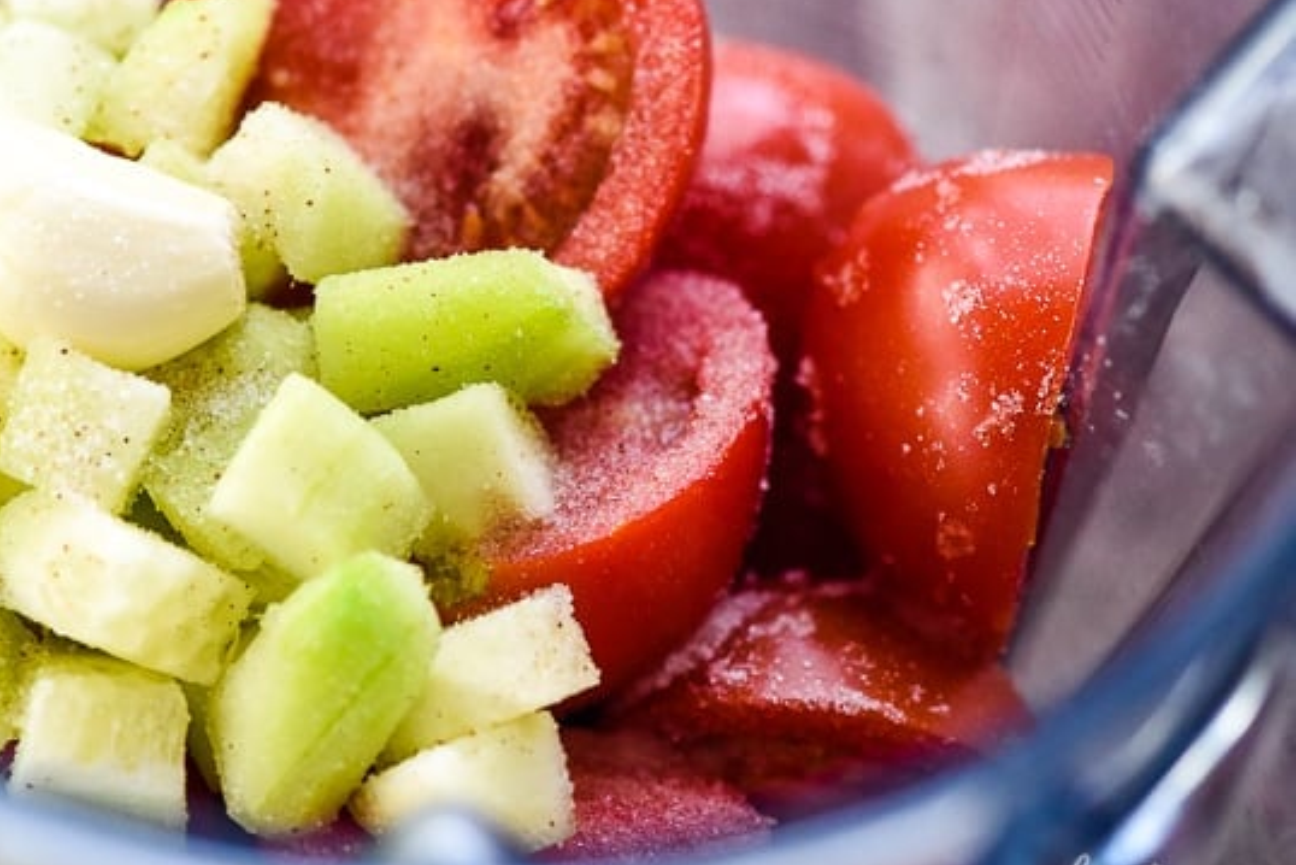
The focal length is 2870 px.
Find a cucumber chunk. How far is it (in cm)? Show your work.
Location: (461, 331)
Edges: (314, 336), (610, 324)
Span in the image = √((610 - 314)² + (336 - 324)²) = 296 px
Actual span ≈ 2.8 cm
Depth = focal length · actual span / span in the image = 2870 · 2.8 / 296 = 27.1 cm
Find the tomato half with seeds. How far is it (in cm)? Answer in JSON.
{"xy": [490, 56], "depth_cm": 30.8}
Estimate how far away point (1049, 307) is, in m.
0.28
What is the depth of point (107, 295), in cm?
26.1
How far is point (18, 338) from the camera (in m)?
0.27
